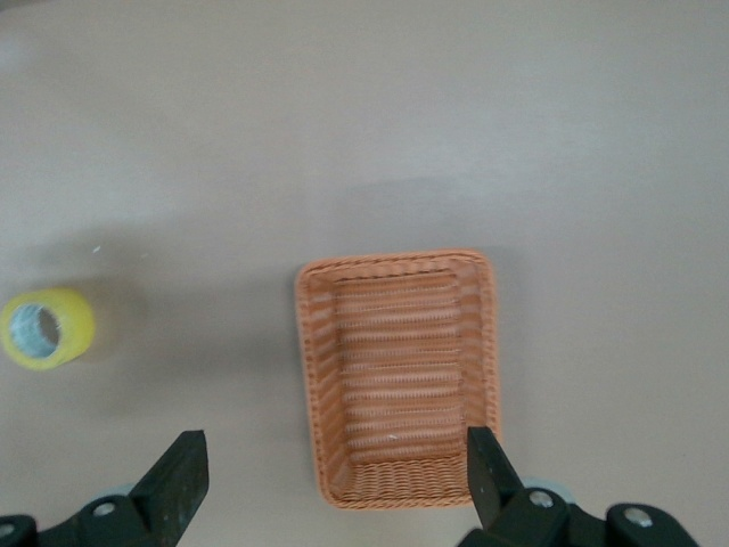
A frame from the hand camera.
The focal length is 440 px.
The separation between the fingertips and the basket at (399, 327) measures 17.5 inches.
